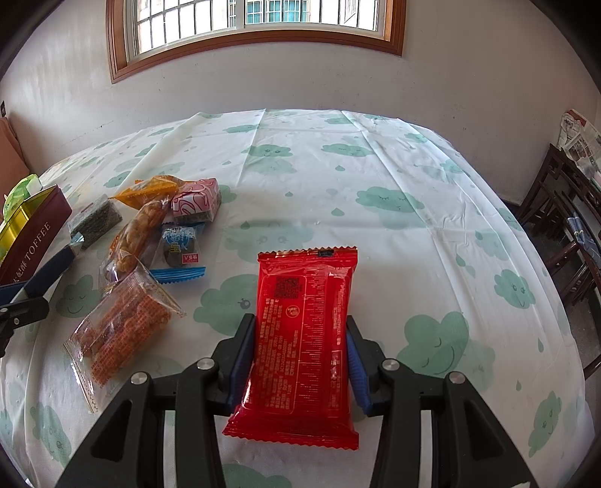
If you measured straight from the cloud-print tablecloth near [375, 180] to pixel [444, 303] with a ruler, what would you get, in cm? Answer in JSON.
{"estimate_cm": 15.6}
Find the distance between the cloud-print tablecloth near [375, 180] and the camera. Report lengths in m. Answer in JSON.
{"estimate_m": 0.236}
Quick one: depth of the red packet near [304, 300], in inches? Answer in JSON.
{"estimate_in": 4.6}
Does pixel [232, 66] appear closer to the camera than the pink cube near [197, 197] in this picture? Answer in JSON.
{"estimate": false}
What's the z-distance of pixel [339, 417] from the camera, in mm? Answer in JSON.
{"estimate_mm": 81}
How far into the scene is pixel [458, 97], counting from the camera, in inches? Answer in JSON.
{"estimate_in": 30.4}
